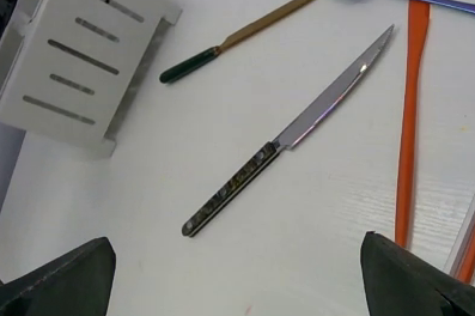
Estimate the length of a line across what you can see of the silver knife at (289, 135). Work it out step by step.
Actual size ≈ 21.8 cm
Edges: (185, 235), (385, 45)
Size in the image = √((385 − 185)² + (235 − 45)²) = 276 px
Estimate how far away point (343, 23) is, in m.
0.348
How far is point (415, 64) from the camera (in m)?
0.295
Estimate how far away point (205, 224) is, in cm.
39.9
